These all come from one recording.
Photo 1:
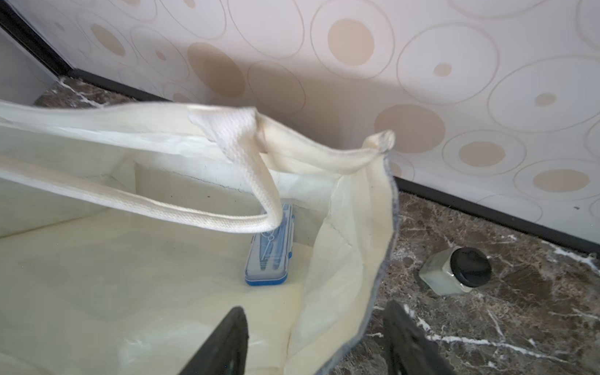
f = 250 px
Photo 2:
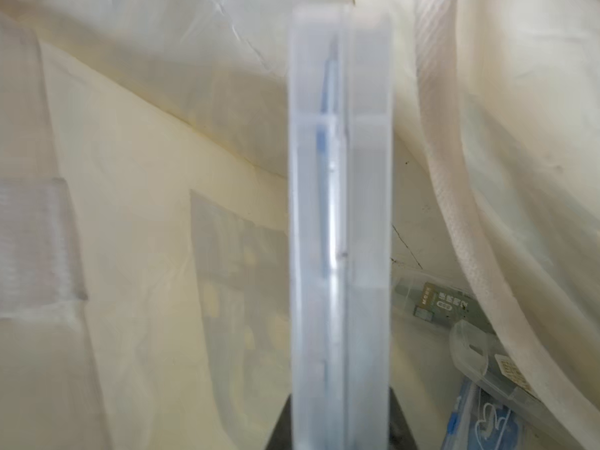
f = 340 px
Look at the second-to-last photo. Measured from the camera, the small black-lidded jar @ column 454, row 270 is 289 millimetres away.
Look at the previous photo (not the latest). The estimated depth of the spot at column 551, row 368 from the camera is 327 millimetres.
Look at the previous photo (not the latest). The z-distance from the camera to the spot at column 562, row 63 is 214 millimetres.
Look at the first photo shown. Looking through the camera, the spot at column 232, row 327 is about 84 millimetres away.
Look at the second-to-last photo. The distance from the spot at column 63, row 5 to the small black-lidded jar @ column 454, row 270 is 710 millimetres.
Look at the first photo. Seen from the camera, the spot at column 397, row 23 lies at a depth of 244 millimetres.
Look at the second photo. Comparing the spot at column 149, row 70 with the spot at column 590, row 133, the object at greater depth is the spot at column 149, row 70.
